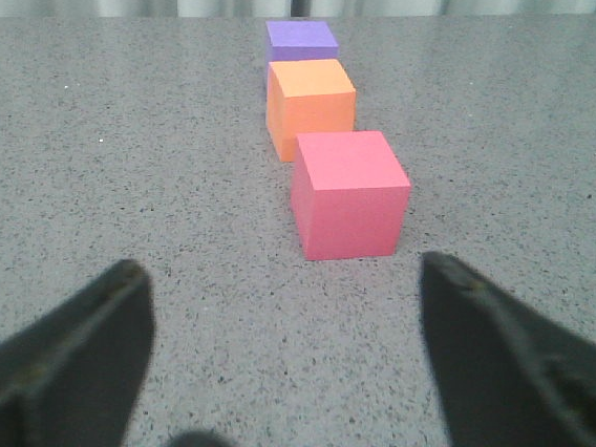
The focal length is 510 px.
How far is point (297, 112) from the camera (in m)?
0.398
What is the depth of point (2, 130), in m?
0.437
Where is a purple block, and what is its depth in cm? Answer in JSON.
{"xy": [293, 40], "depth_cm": 47.8}
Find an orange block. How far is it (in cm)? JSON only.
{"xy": [311, 92], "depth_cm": 39.4}
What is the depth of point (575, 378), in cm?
6.9
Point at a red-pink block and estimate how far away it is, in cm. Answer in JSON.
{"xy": [350, 185], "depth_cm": 30.5}
